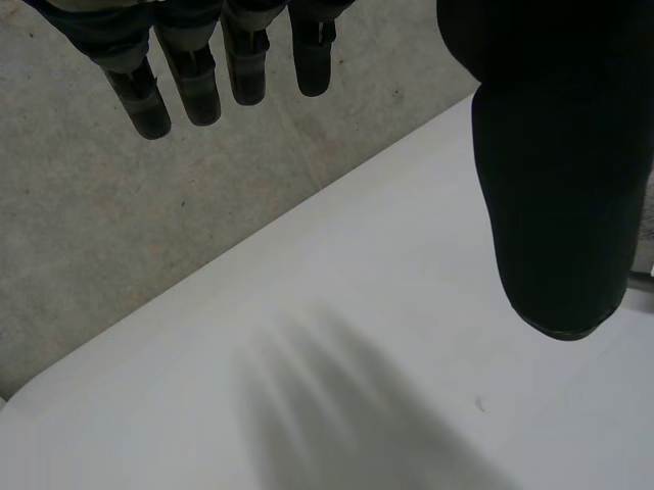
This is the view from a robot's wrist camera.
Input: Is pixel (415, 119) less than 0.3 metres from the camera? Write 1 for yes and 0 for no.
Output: 0
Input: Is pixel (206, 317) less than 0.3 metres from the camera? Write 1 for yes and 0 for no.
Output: 0
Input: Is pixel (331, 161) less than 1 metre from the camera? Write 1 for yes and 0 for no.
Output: 1
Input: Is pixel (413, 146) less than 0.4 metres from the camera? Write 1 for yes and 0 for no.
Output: 0
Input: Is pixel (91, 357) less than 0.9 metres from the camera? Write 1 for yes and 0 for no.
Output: 1
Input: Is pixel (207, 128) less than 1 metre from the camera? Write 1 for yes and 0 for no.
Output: 1
